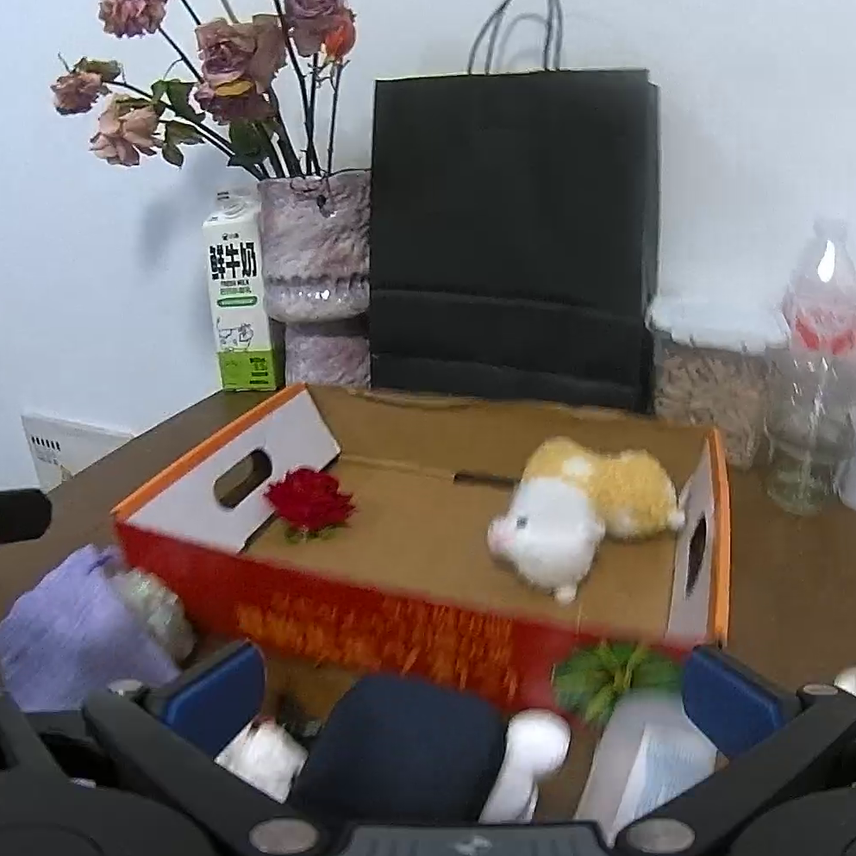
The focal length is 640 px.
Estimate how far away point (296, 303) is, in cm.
59.6
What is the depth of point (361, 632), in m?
0.299
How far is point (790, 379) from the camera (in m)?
0.474
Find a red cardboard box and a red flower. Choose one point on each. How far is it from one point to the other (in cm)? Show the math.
Red cardboard box: pixel (232, 572), depth: about 30.7 cm
Red flower: pixel (309, 498), depth: about 43.5 cm
Difference in the image plane: about 3.8 cm
Depth difference = 43.5 - 30.7 = 12.8 cm
Straight-line distance = sqrt(difference in the image plane^2 + depth difference^2) = sqrt(3.8^2 + 12.8^2) = 13.4 cm
